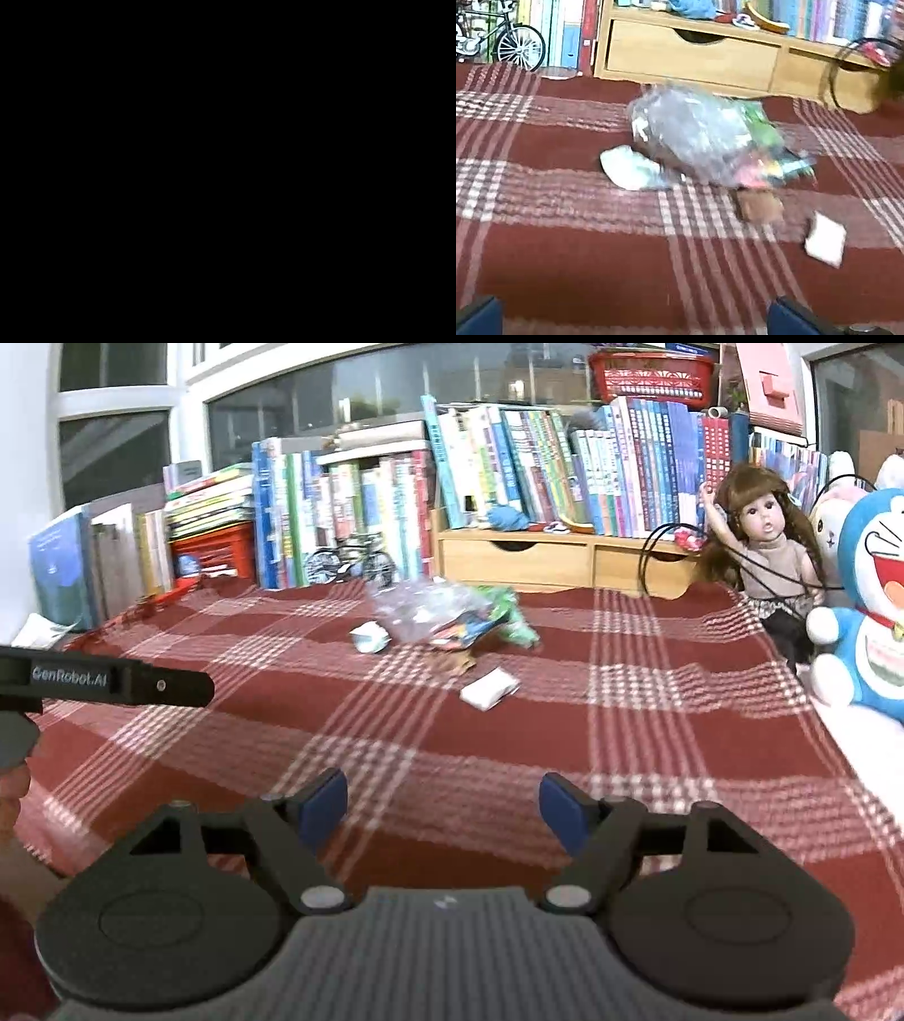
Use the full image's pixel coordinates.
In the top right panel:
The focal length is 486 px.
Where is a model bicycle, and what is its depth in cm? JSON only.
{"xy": [476, 36], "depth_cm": 59.0}
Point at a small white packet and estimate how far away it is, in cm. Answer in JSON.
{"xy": [826, 238], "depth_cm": 34.1}
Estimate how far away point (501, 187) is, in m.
0.35
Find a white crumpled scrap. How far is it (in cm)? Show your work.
Position in the image: (625, 169)
Endpoints: (601, 152), (662, 190)
Size in pixels = sqrt((662 - 601)**2 + (190 - 152)**2) = 72 px
True size ~ 5.6 cm
Distance from the camera = focal length * true size / size in pixels = 486 * 5.6 / 72 = 37.8 cm
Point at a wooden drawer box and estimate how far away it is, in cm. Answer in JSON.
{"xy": [706, 52], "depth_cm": 63.1}
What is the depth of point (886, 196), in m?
0.44
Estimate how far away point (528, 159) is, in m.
0.39
